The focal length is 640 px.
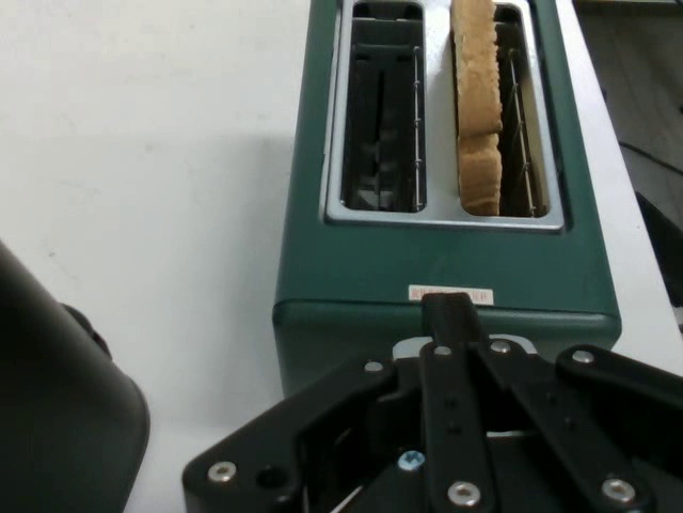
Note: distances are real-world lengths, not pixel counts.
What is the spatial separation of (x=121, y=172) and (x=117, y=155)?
0.017m

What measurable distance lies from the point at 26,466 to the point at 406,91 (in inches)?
9.30

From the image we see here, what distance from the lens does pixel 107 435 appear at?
0.311 m

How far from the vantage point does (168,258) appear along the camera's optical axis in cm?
42.4

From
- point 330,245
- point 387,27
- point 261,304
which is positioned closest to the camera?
point 330,245

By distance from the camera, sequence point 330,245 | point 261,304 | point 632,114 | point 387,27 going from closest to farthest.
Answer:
point 330,245 → point 387,27 → point 261,304 → point 632,114

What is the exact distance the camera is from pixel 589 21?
1.478 metres

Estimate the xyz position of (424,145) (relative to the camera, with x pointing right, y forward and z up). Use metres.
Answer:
(0.035, 0.274, 0.047)

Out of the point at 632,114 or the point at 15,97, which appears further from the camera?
the point at 632,114

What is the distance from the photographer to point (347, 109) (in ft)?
0.944

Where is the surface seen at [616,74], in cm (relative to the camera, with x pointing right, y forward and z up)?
(57.8, 137.4, 38.3)

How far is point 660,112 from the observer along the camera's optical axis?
4.298 ft

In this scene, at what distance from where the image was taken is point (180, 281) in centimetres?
41.4

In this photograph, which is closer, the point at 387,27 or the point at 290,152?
the point at 387,27

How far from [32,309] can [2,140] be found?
0.943 feet

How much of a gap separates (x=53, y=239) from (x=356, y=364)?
1.135 feet

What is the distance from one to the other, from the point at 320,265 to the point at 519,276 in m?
0.073

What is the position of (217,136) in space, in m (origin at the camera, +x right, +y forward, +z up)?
(-0.094, 0.485, 0.090)

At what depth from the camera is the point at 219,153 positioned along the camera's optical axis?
0.476 metres

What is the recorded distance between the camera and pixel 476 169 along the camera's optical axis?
24.1cm

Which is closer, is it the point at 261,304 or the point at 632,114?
the point at 261,304

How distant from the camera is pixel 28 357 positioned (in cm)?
24.5

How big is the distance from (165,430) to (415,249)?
0.648ft
